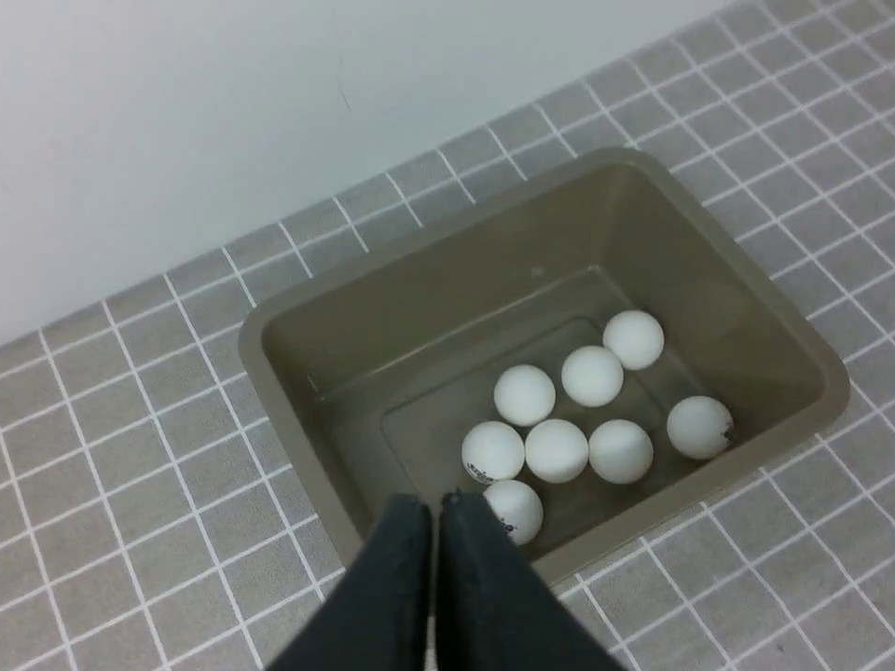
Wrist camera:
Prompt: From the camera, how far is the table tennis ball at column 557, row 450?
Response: 51.6 cm

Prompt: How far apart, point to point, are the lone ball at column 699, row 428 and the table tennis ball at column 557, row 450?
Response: 9.0 cm

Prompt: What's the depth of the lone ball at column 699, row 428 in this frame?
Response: 52.3 cm

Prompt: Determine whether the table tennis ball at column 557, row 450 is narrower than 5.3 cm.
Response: Yes

